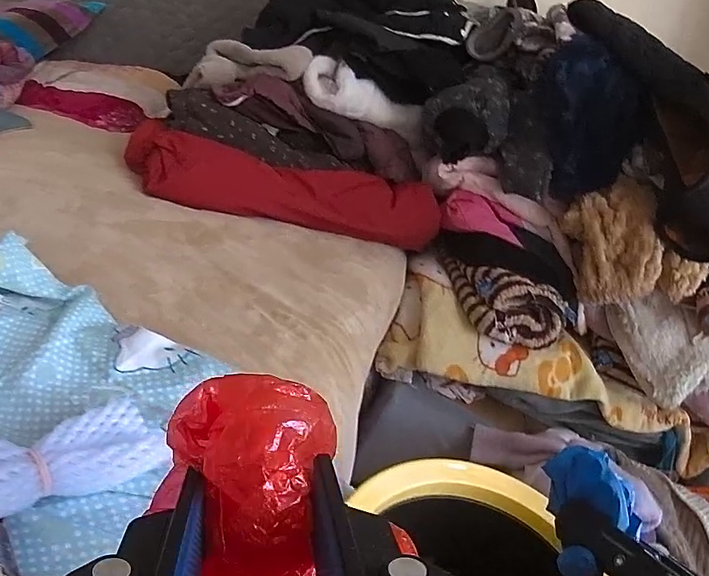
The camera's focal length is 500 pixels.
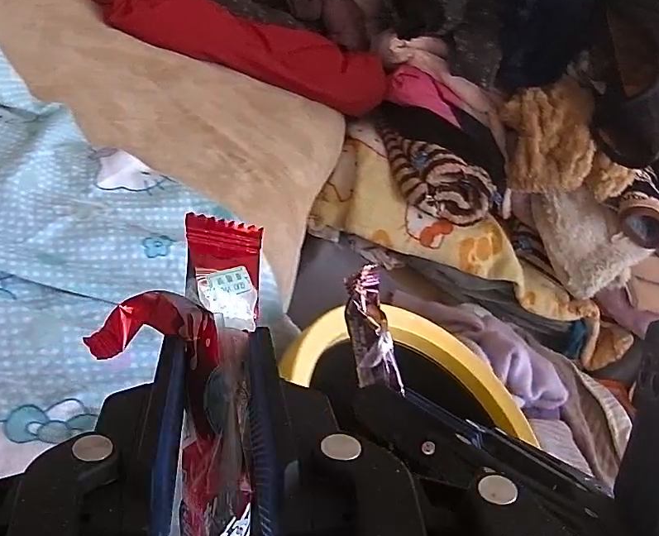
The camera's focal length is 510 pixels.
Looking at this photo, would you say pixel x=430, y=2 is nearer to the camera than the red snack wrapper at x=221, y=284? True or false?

False.

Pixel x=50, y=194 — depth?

Somewhere near 12.5 inches.

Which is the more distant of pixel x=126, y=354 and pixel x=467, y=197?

I think pixel x=467, y=197.

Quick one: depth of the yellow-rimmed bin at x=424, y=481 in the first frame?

Somewhere near 13.2 inches.

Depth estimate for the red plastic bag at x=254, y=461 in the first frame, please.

4.3 inches or so.

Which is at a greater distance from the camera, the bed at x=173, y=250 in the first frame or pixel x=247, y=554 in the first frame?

The farther one is the bed at x=173, y=250 in the first frame.

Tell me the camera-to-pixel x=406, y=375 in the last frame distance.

17.6 inches from the camera.

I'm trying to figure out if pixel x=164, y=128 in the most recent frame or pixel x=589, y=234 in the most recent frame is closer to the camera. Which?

Pixel x=164, y=128 in the most recent frame sits closer.

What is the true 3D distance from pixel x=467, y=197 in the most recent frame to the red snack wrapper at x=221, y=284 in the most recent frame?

Roughly 32.0 inches.

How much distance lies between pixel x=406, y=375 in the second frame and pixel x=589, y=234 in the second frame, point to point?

Approximately 23.7 inches.

